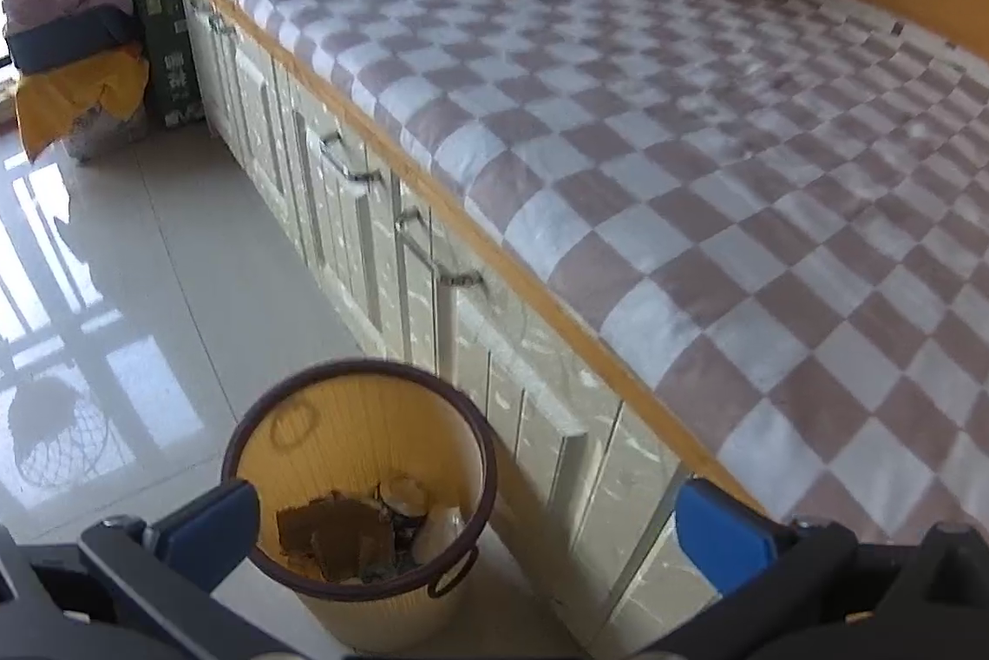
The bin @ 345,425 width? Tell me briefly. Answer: Looks like 25.5 cm.
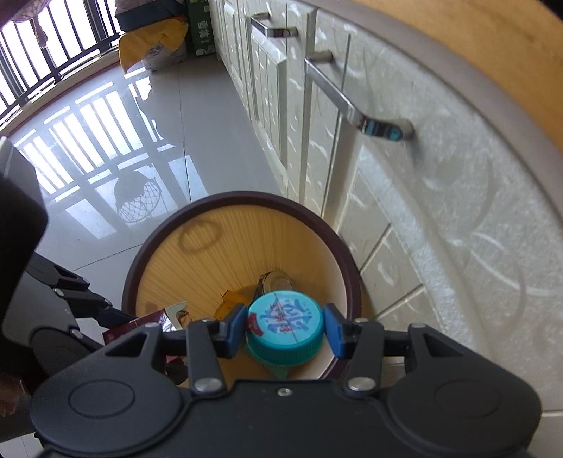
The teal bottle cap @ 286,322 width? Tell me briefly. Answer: Looks like 3.8 cm.
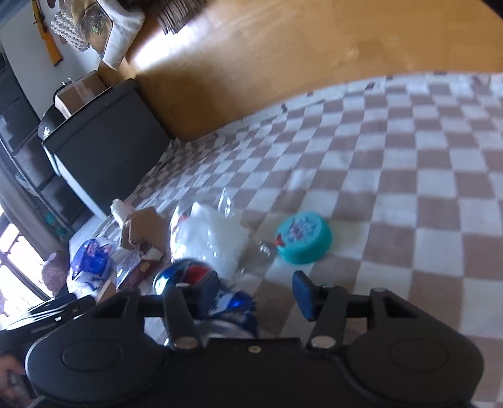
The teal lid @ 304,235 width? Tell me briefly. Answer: Looks like 4.7 cm.
